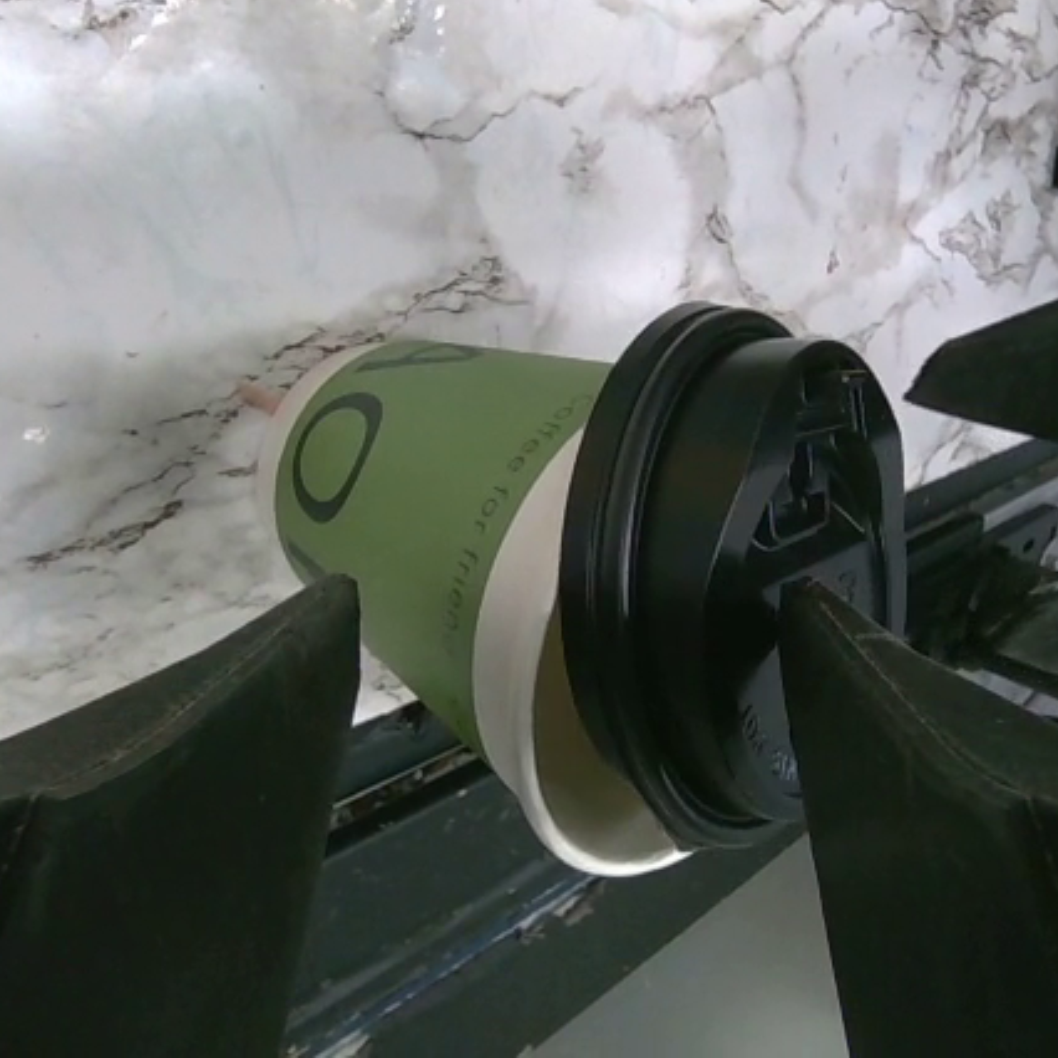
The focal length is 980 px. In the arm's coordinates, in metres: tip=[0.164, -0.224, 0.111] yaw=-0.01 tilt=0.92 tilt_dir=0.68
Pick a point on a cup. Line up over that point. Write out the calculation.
Cup: pixel (572, 537)
Where the gripper would land: (568, 596)
Gap right in the picture ≈ -0.008 m
Gap up in the picture ≈ 0.015 m
Picture right, in the arm's axes = (cos(yaw), sin(yaw)) = (cos(-0.01), sin(-0.01)) = (1.000, -0.010)
Picture up, in the arm's axes = (-sin(yaw), cos(yaw)) = (0.010, 1.000)
Move = gap right · picture right + gap up · picture up = -0.008 · (1.000, -0.010) + 0.015 · (0.010, 1.000) = (-0.008, 0.015) m
Goal = tip + move = (0.164, -0.224) + (-0.008, 0.015) = (0.156, -0.209) m
Length of the move = √((-0.008)² + 0.015²) = 0.017 m
Lined up to begin with (within 0.02 m)? 0.017 < 0.02, so yes
